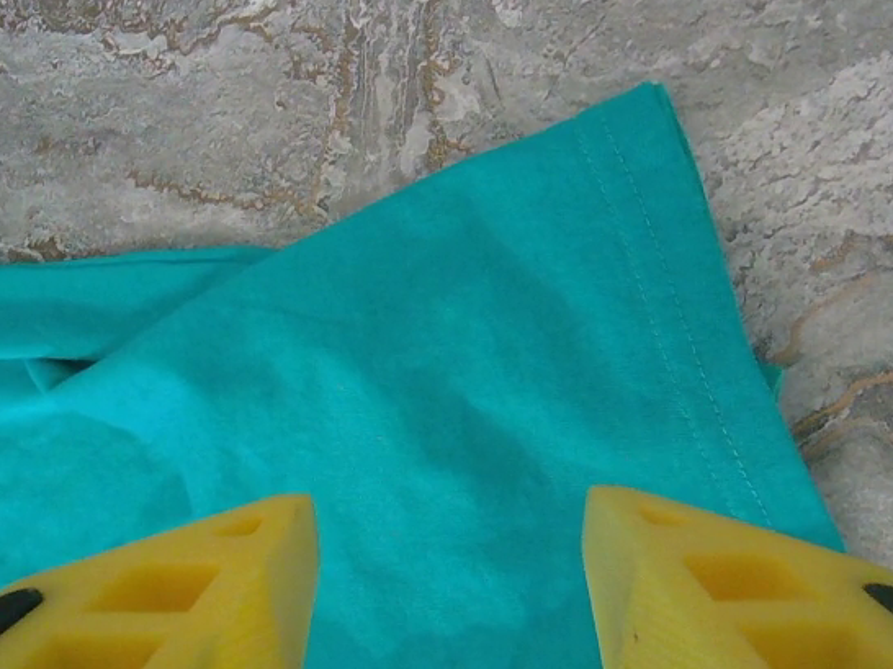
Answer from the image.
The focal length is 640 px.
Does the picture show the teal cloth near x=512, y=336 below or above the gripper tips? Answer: above
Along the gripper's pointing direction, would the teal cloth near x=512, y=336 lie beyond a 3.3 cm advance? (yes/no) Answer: yes
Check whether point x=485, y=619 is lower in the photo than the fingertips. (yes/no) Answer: yes
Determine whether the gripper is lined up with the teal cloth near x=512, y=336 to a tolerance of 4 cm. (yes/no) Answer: yes
